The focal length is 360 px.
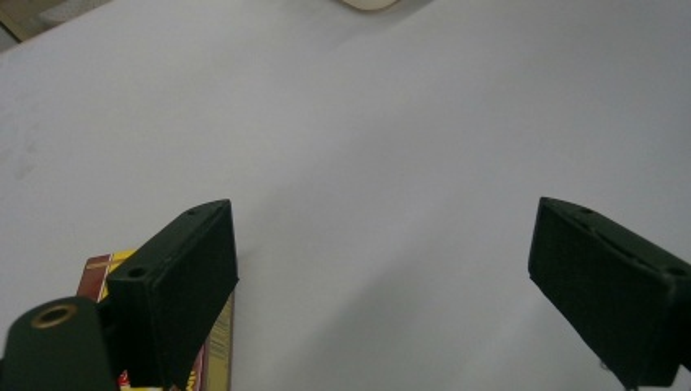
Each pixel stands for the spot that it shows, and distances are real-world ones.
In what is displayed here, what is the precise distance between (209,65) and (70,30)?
0.178 m

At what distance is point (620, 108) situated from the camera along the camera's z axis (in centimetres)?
18.6

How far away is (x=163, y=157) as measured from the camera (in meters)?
0.219

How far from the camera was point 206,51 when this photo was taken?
0.276 metres

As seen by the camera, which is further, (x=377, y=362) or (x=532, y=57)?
(x=532, y=57)

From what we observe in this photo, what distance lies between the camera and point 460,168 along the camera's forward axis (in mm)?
181

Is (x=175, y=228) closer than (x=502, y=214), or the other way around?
(x=175, y=228)

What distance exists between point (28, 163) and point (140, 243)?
12.4 cm

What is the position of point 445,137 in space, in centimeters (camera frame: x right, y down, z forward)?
(5.4, -3.2, 19.3)

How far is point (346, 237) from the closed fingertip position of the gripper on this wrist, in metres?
0.058

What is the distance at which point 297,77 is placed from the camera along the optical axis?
241 mm

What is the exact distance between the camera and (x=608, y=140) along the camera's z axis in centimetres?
17.6

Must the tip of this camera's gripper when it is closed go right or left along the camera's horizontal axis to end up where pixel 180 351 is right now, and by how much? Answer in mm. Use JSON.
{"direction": "left", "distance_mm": 43}

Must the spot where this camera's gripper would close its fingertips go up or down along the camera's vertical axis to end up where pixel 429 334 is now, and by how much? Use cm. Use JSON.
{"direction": "down", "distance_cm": 4.8}

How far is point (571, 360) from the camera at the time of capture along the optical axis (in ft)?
0.420

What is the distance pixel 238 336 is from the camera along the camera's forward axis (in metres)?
0.151

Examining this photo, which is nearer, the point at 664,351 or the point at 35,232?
the point at 664,351

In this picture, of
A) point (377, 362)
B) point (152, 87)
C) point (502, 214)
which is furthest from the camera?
point (152, 87)

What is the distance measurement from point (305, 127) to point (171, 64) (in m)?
0.140

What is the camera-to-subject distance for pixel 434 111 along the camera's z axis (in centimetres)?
20.5

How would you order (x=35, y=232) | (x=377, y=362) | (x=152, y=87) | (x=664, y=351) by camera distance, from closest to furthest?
(x=664, y=351) < (x=377, y=362) < (x=35, y=232) < (x=152, y=87)

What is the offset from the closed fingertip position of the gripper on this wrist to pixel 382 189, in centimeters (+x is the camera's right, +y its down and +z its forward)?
(0.9, -1.0, 6.7)

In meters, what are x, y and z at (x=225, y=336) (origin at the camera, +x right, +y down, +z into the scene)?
(-0.050, 0.058, 0.146)

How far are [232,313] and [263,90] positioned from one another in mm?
149

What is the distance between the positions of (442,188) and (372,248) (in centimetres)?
4.7

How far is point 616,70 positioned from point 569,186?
0.090 metres

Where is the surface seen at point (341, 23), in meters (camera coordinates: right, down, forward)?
(-0.004, -0.131, 0.268)
